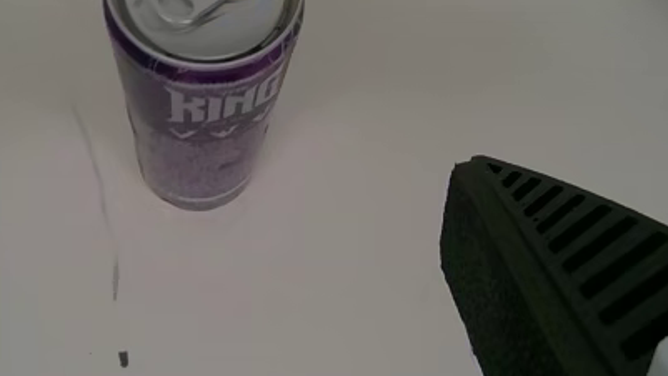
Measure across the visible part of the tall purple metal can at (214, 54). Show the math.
True size ≈ 4.8 cm
Endpoints: (115, 54), (290, 54)
Apparent size = 290 - 115 = 175 px
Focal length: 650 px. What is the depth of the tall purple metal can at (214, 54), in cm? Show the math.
Depth = focal length · true size / apparent size = 650 · 4.8 / 175 = 17.8 cm
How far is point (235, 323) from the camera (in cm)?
29.1
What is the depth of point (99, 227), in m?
0.300
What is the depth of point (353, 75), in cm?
33.9
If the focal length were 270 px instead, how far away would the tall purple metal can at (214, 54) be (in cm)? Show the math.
Depth = focal length · true size / apparent size = 270 · 4.8 / 175 = 7.4 cm
